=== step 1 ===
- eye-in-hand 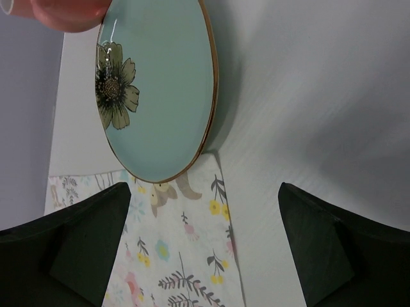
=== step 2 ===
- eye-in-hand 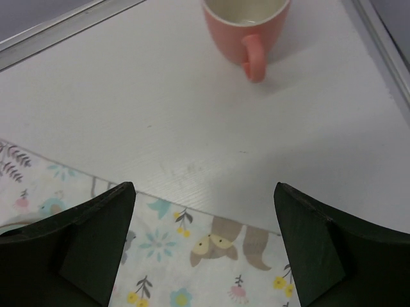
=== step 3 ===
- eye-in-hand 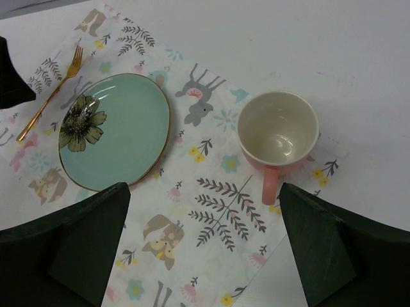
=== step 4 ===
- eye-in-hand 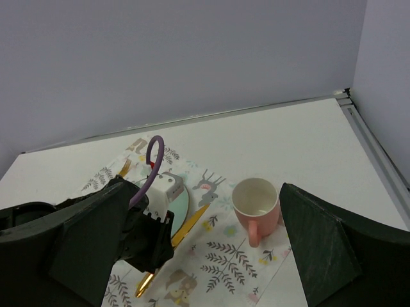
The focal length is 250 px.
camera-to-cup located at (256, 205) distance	506 mm
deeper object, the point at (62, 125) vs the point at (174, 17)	the point at (62, 125)
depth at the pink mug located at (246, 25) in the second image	209 mm
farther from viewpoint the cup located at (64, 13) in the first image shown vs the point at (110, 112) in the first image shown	the point at (110, 112) in the first image shown
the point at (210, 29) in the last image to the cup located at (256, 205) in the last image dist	434 mm
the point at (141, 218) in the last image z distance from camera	370 mm
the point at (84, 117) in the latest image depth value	837 mm
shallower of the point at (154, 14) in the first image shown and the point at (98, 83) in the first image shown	the point at (154, 14) in the first image shown
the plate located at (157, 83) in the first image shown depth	257 mm
